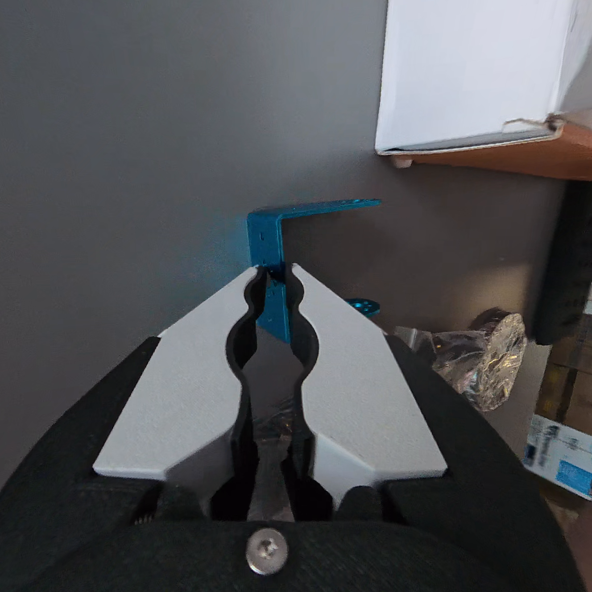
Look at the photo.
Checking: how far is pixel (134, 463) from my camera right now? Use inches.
about 2.5 inches

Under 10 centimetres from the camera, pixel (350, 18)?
no

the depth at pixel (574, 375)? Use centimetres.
about 222.6 centimetres

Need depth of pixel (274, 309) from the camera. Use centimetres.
about 15.5 centimetres

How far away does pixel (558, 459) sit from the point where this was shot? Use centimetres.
about 230.0 centimetres

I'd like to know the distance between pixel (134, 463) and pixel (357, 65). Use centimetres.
about 19.3 centimetres

